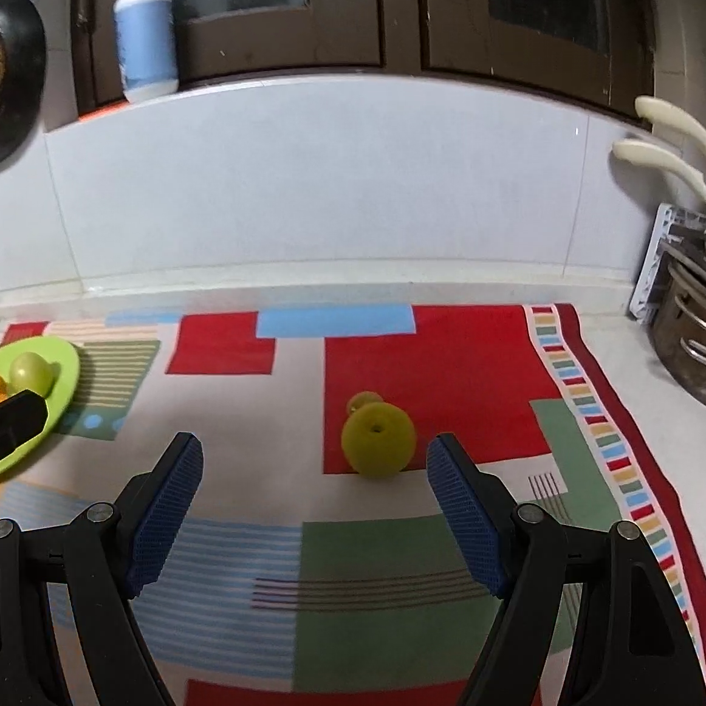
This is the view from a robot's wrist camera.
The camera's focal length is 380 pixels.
**Would the yellow-green fruit at (x=378, y=441) be too wide to fit between fingers spread 3 inches apart? Write 1 for yes and 0 for no.**
0

**When the yellow-green fruit at (x=378, y=441) is moved over to the plate at (x=58, y=350), does it end up farther from the camera or closer to it?**
farther

**which way does the plate at (x=58, y=350) need to move to get to the yellow-green fruit at (x=378, y=441)? left or right?**
right

